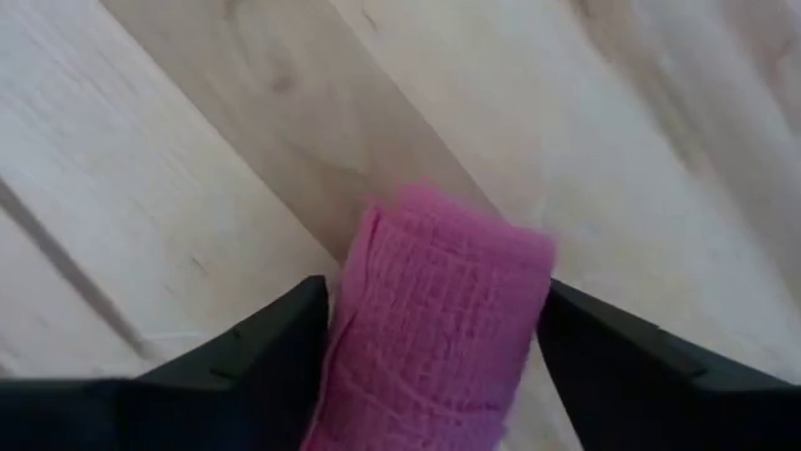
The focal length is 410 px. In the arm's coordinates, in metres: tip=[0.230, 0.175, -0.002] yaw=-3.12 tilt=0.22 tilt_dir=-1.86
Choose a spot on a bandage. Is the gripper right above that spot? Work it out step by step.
Bandage: at (431, 332)
Spot straight below the gripper: (439, 295)
Offset right in the picture ≈ -0.005 m
Offset up in the picture ≈ 0.000 m
Picture right, in the arm's axes = (cos(yaw), sin(yaw)) = (cos(-3.12), sin(-3.12)) = (-1.000, -0.022)
Picture up, in the arm's axes = (-sin(yaw), cos(yaw)) = (0.022, -1.000)
Move = offset right × picture right + offset up × picture up = -0.005 × (-1.000, -0.022) + 0.000 × (0.022, -1.000) = (0.005, 0.000) m
Goal = tip + move = (0.230, 0.175) + (0.005, 0.000) = (0.235, 0.175) m
Length of the move = √(0.005² + 0.000²) = 0.005 m
Lined up (within 0.02 m)? 0.005 < 0.02, so yes
